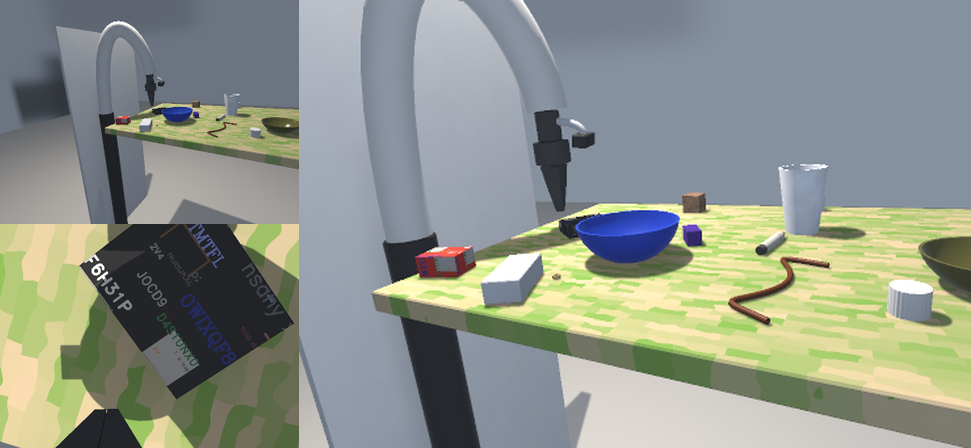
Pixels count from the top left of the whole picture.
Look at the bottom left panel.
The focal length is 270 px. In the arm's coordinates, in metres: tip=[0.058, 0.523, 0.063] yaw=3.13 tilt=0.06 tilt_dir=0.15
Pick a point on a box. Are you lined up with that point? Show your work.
Box: at (185, 291)
Going straight down, the gripper lands at: (113, 393)
Offset right in the image ≈ 0.038 m
Offset up in the image ≈ 0.062 m
Image right, in the arm's axes = (cos(yaw), sin(yaw)) = (cos(3.13), sin(3.13)) = (-1.000, 0.012)
Image up, in the arm's axes = (-sin(yaw), cos(yaw)) = (-0.012, -1.000)
Move = offset right × image right + offset up × image up = 0.038 × (-1.000, 0.012) + 0.062 × (-0.012, -1.000) = (-0.039, -0.062) m
Target = tip + move = (0.058, 0.523) + (-0.039, -0.062) = (0.019, 0.461) m
Distance to move = √((-0.039)² + (-0.062)²) = 0.073 m
Lined up (within 0.02 m)? 0.073 ≥ 0.02, so no
